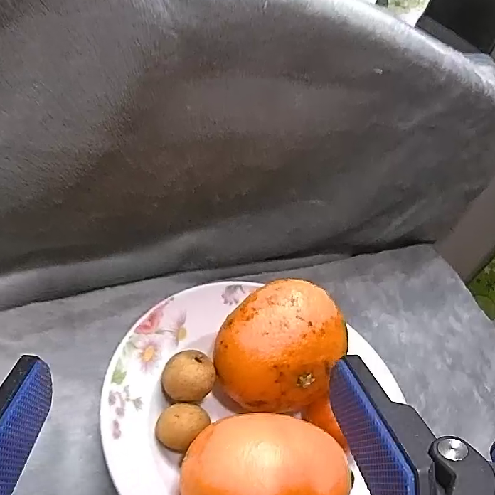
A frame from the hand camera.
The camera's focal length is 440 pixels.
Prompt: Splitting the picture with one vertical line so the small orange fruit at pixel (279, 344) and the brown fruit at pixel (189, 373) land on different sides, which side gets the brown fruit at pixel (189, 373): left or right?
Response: left

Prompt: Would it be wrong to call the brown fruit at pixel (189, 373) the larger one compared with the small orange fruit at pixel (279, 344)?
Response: yes

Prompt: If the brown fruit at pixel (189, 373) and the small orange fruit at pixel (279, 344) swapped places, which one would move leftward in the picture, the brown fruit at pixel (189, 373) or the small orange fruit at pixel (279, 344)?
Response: the small orange fruit

